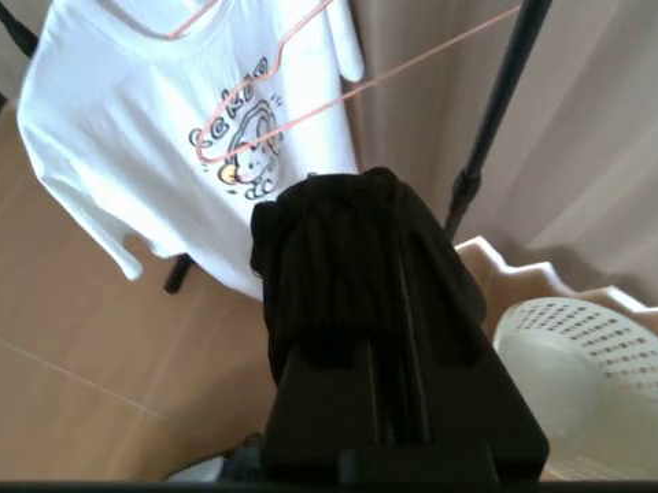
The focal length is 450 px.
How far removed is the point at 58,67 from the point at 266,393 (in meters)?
1.038

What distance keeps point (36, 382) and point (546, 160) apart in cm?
150.0

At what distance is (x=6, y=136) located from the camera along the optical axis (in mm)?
1733

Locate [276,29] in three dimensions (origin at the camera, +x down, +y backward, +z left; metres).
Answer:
(-0.283, -0.583, 0.068)

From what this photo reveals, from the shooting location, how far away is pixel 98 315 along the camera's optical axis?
1.410m

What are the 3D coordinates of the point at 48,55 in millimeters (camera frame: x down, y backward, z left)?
(-177, -416, 259)

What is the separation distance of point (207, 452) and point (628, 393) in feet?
3.578

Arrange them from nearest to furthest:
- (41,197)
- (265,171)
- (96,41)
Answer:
(96,41)
(265,171)
(41,197)

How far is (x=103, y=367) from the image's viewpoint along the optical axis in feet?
4.413

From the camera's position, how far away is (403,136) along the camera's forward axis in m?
0.925

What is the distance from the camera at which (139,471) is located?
1.222 metres

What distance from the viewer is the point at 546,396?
1164mm

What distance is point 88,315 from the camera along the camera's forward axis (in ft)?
4.633

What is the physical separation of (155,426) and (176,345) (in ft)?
0.755

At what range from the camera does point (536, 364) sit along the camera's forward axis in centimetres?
119.7

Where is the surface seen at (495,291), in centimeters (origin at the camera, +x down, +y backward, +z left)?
(13.4, -131.8, -50.0)

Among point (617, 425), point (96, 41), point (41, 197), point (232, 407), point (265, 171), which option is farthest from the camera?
point (41, 197)

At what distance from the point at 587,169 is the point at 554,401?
671mm

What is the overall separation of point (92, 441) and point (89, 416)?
0.226 ft

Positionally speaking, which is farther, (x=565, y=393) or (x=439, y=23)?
(x=565, y=393)

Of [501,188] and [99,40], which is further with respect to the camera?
[501,188]

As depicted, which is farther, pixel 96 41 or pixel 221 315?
pixel 221 315

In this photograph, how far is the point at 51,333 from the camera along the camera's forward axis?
139.7cm
